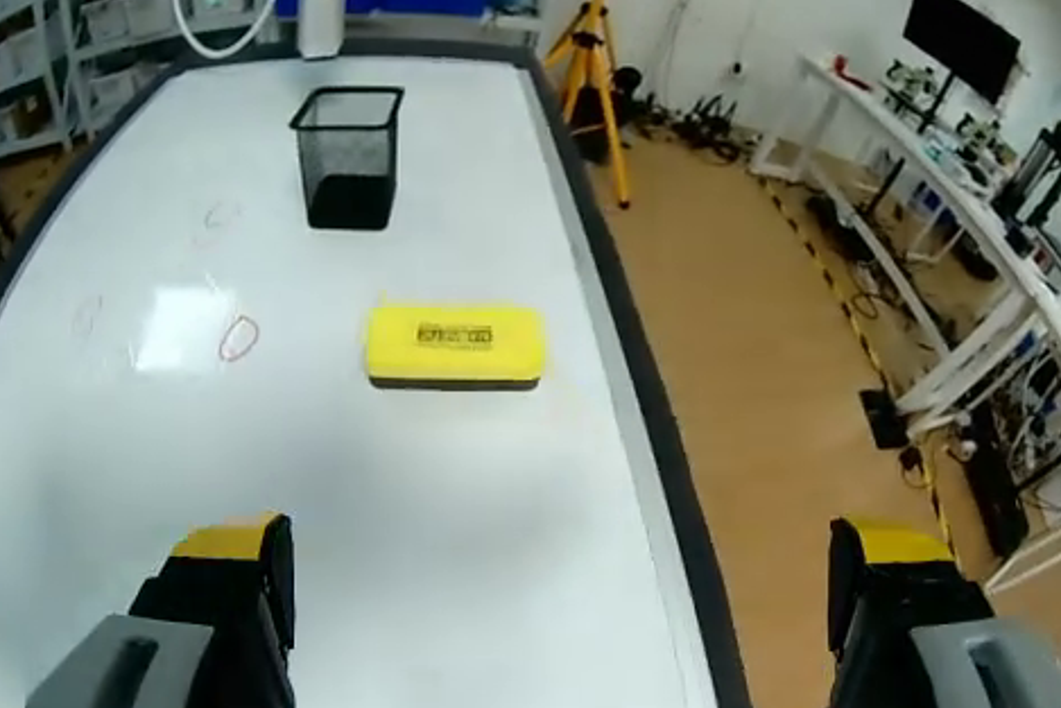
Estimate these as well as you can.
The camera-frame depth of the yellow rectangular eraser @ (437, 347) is 27.6 cm.
